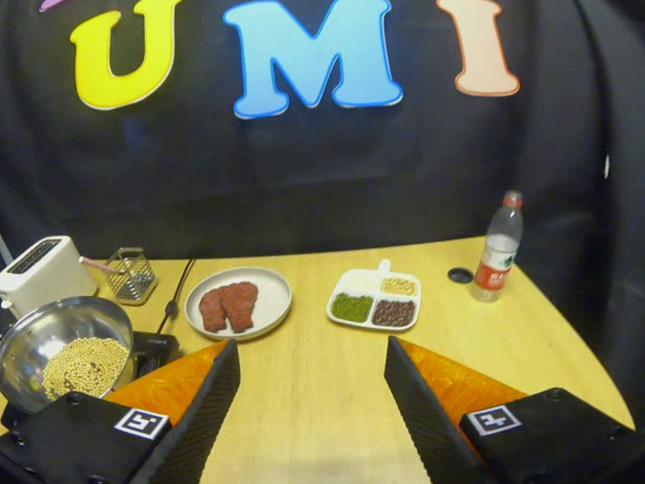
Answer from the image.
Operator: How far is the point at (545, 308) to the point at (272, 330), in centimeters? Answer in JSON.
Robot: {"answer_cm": 51.4}
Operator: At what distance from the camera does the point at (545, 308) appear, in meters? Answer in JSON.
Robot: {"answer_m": 0.462}
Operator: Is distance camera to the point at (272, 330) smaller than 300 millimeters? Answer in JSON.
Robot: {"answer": false}
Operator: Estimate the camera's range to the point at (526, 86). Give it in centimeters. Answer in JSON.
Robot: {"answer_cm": 52.6}
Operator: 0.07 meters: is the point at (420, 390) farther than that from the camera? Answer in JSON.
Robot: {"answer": true}
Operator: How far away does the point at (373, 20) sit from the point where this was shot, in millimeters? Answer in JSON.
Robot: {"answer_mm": 469}
